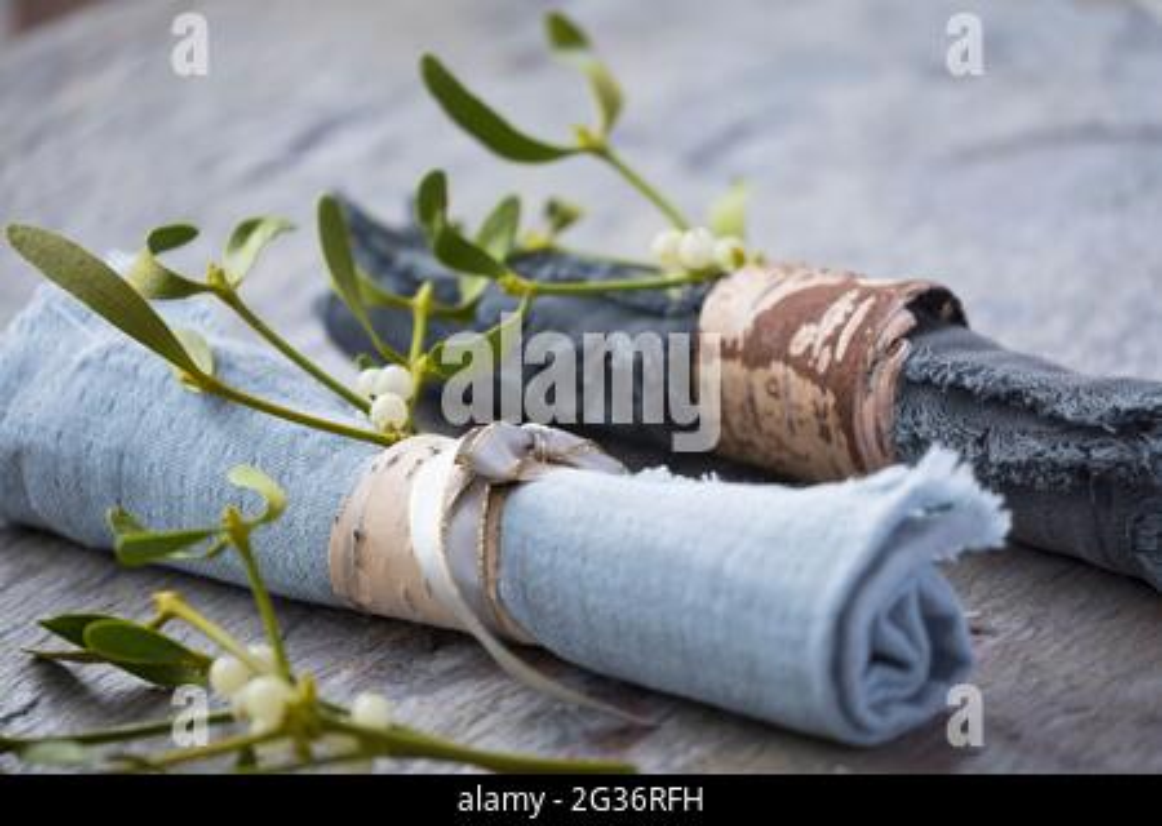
* **distance from the mistletoe sprig @ (597,145) to the brown bark napkin ring @ (450,533) (mm):** 157
* **the mistletoe leaf @ (484,120) distance from viewpoint (mm):** 630
* **nearer to lens (the mistletoe sprig @ (597,145) / the brown bark napkin ring @ (450,533)):** brown bark napkin ring
* **measured depth of the green stem @ (468,755) (mm):** 482
